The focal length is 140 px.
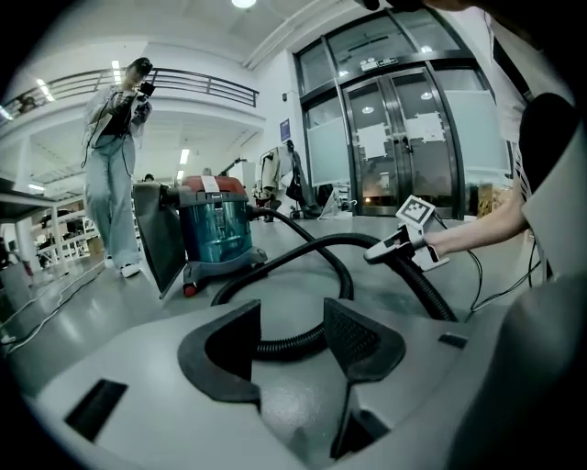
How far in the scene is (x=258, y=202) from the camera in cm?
318.0

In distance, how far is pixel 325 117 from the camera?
2420 mm

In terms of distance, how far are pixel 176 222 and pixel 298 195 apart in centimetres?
214.8

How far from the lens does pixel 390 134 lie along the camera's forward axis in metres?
1.664

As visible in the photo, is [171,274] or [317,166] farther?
[317,166]

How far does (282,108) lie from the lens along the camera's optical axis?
2.559 m

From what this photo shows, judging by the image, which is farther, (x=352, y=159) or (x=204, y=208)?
(x=352, y=159)

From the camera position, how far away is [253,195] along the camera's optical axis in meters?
3.131

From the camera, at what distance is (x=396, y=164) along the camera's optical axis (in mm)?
1744

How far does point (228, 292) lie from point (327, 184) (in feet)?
9.162

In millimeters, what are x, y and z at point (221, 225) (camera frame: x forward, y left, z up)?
(479, 259, 26)

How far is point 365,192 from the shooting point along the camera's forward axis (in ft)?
7.255

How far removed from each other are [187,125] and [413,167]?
4.491 m

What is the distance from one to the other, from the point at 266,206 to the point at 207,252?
221.3 cm

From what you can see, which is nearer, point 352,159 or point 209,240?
point 209,240

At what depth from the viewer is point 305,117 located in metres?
2.658

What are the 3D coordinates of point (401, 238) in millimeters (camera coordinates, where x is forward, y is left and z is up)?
(265, -245, -13)

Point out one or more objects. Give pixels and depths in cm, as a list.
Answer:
- vacuum cleaner (212, 226): 46.3 cm
